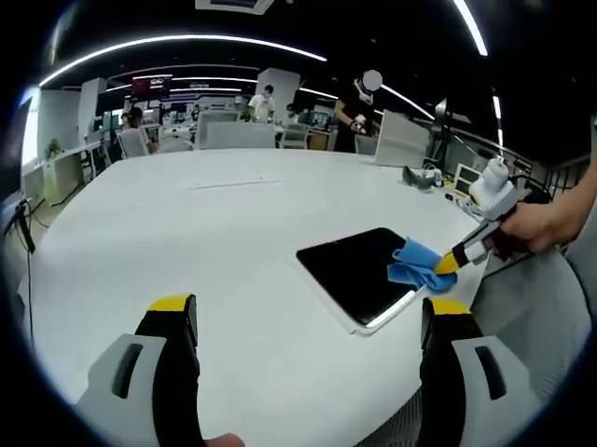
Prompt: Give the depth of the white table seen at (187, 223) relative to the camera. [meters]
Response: 0.348

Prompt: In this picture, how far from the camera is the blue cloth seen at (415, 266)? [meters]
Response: 0.286

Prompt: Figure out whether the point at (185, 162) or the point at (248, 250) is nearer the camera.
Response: point at (248, 250)

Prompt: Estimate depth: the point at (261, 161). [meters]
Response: 0.849

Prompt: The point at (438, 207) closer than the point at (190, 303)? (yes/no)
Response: no

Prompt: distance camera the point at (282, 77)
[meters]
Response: 4.029

